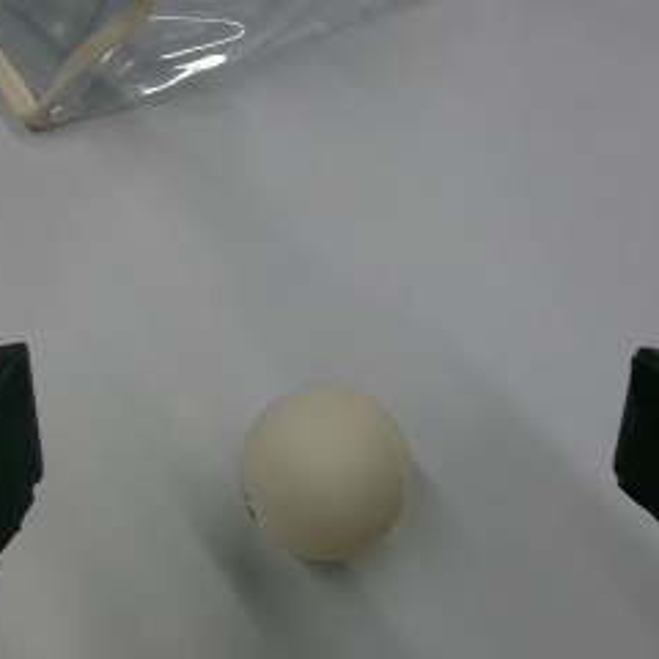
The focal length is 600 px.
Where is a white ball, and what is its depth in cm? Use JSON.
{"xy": [328, 459], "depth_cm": 12.7}
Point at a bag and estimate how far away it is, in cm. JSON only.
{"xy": [81, 59], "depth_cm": 22.2}
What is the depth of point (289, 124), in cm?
24.2
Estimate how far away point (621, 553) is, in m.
0.15
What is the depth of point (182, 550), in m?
0.15
